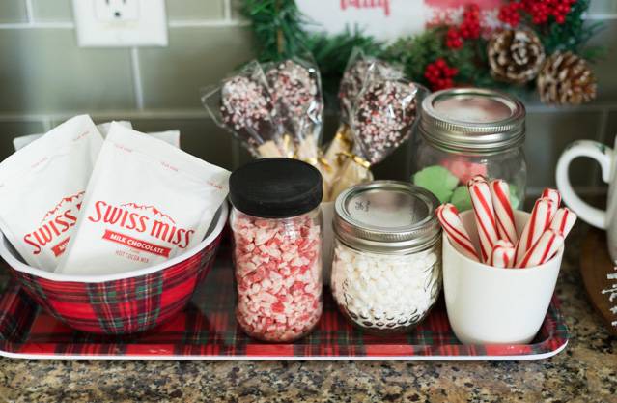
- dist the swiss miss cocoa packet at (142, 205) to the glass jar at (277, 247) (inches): 3.8
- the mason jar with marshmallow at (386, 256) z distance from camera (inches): 25.9
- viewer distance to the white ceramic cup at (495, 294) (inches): 25.5
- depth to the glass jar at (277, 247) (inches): 25.7
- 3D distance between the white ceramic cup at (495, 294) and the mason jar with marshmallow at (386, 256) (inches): 2.9
